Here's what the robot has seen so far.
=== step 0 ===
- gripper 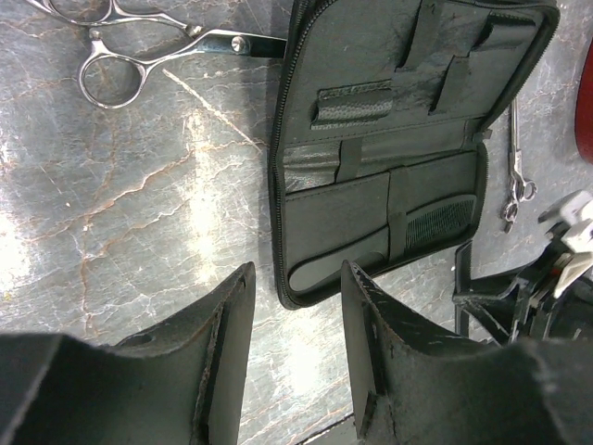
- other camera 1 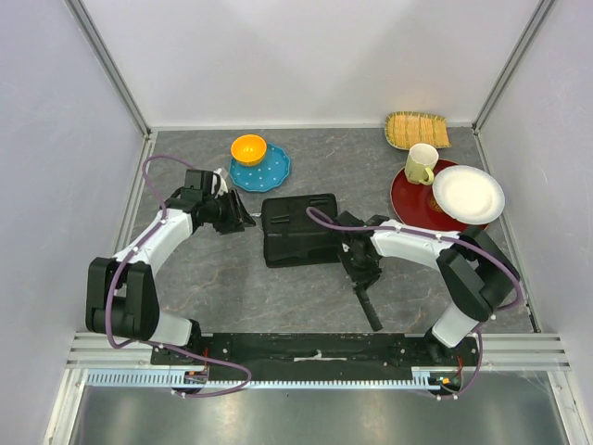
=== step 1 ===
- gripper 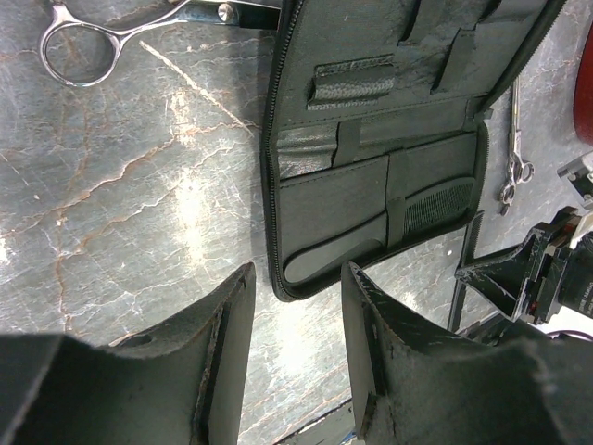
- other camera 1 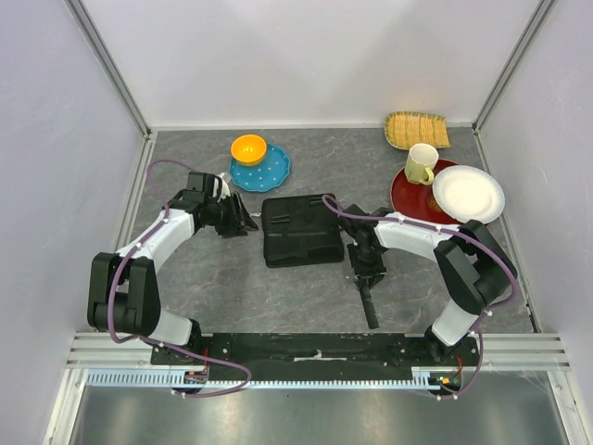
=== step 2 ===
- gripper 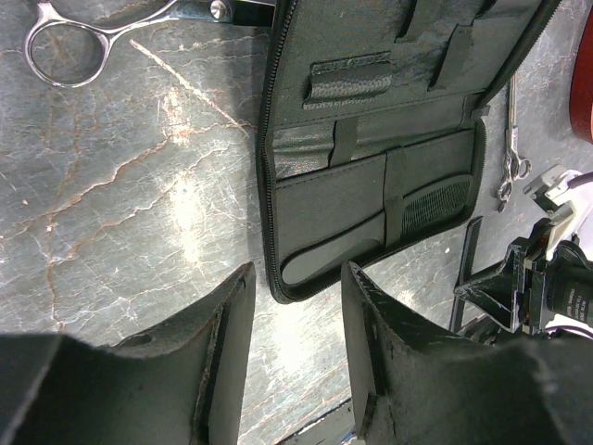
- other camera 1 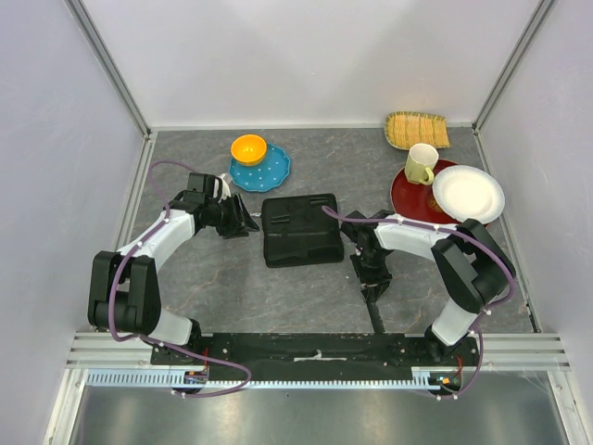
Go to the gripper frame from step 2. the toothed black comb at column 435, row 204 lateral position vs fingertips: Right by 0.117 meters.
